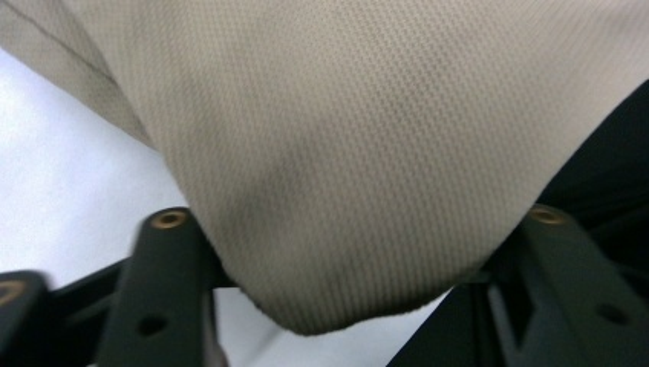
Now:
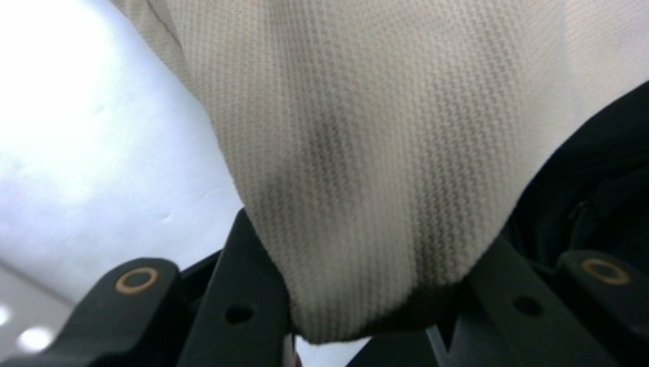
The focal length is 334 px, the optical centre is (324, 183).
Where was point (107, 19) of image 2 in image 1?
out of view
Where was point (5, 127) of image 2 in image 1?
out of view
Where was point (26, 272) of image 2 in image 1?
out of view
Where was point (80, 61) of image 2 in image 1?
out of view
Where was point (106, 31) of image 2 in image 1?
out of view
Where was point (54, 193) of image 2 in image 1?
out of view
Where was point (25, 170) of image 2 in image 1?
out of view
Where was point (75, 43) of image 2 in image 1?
out of view
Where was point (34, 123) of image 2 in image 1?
out of view
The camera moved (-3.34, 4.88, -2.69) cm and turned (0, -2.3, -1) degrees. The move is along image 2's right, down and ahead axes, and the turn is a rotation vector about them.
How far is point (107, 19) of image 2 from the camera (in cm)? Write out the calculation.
Match in image 1: out of view, so can't triangulate
Depth ~ 11.4 cm
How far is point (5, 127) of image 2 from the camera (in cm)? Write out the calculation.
Match in image 1: out of view, so can't triangulate
Depth ~ 11.7 cm
